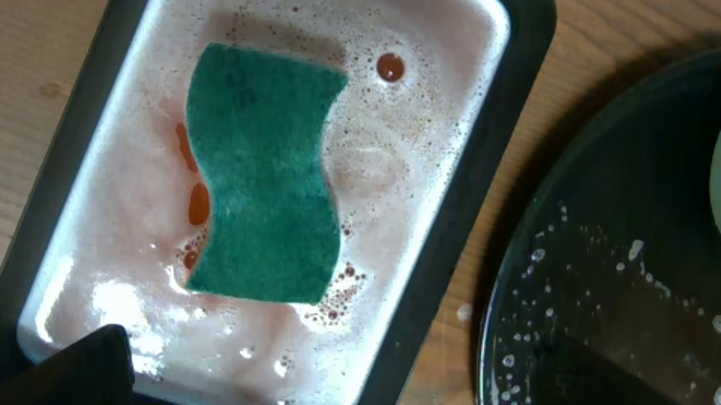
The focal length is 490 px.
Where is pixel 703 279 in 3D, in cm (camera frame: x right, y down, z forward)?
(22.2, 5.0, 32.9)

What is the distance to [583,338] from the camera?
12.25 inches

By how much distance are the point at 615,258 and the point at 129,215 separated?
28.0cm

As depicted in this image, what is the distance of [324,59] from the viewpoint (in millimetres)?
245

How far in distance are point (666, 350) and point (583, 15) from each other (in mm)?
220

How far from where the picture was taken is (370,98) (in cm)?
25.5

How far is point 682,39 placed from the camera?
0.308m

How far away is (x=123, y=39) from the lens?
21.9cm

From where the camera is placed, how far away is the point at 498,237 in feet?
0.962

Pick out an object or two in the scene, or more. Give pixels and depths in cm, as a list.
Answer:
- wavy-edged green sponge (266, 171): 22.5 cm

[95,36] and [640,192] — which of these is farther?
[640,192]

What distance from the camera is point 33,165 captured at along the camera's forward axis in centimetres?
22.0

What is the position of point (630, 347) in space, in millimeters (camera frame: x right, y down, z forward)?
(170, 91, 321)

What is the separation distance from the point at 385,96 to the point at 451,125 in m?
0.041

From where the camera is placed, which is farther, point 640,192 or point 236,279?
point 640,192

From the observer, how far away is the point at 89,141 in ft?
0.725

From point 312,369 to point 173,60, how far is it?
17.7 cm
